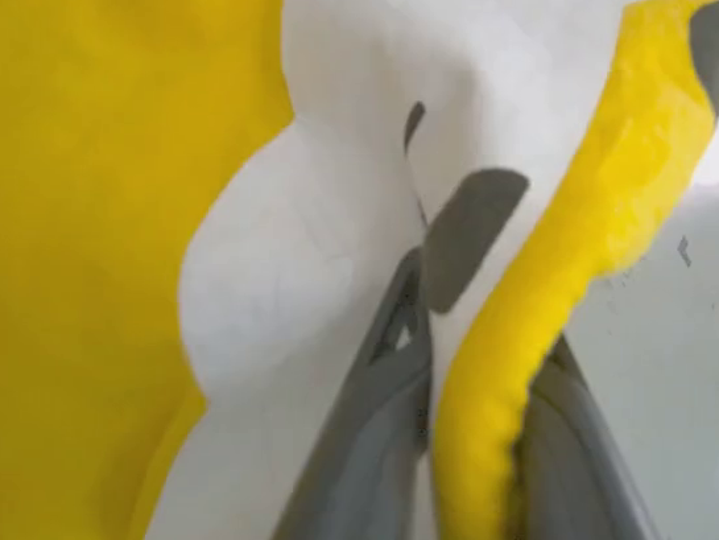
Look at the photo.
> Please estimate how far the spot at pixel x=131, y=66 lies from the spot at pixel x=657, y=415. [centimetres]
123.1 centimetres
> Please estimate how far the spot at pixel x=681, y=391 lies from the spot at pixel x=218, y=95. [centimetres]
132.3 centimetres
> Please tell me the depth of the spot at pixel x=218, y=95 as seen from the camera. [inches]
5.2 inches
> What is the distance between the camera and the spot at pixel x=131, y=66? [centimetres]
13.5 centimetres
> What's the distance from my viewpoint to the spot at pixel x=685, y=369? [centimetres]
126.4 centimetres
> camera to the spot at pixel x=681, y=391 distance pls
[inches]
49.0 inches
